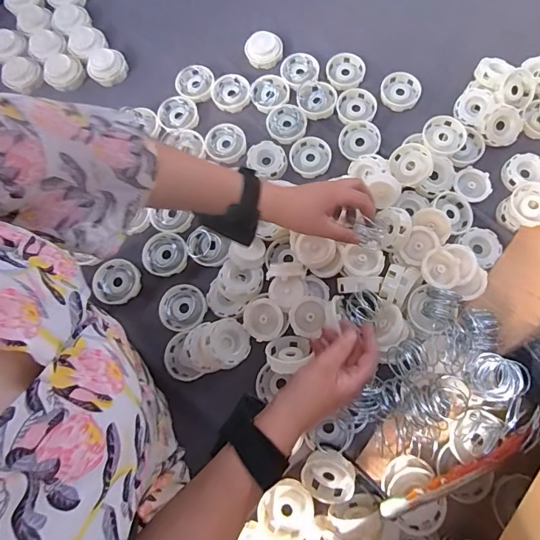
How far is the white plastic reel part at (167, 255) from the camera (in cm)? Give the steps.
Edges: (141, 255), (188, 255)
Actual size ≈ 6.7 cm
Size in pixels = 188 − 141 = 47 px
Focal length ≈ 410 px
Depth = focal length × actual size / size in pixels = 410 × 6.7 / 47 = 58.4 cm
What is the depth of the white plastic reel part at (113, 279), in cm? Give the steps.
Edges: (91, 282), (141, 282)
Actual size ≈ 6.9 cm
Size in pixels = 141 − 91 = 50 px
Depth = focal length × actual size / size in pixels = 410 × 6.9 / 50 = 56.6 cm
